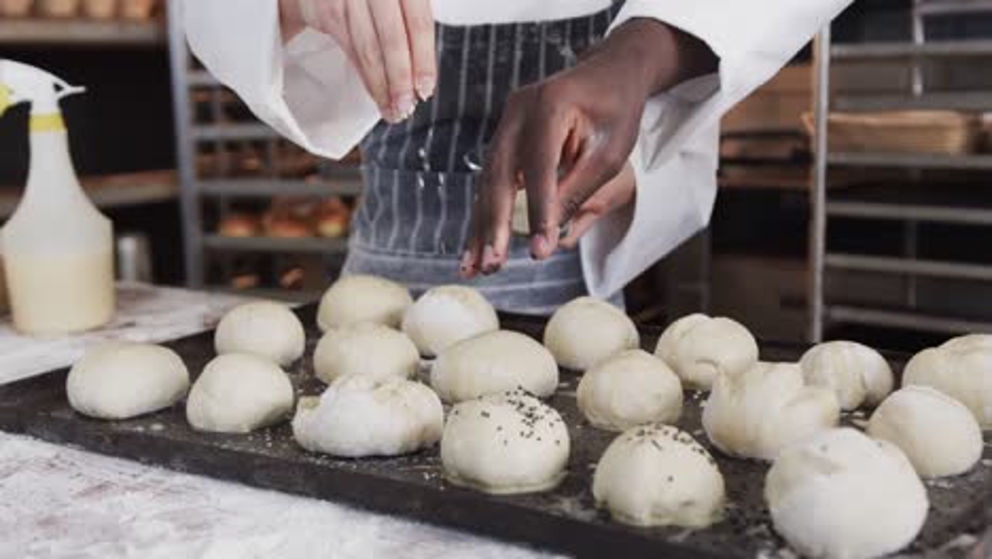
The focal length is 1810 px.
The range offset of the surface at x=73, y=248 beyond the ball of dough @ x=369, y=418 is 451 mm.
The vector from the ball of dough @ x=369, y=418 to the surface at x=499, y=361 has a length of 146 mm.
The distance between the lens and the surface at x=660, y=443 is 983 mm.
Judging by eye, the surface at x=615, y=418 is 1102 mm from the camera.
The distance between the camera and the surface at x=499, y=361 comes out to 1166 mm.
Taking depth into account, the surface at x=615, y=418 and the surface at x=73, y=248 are 587 mm apart.
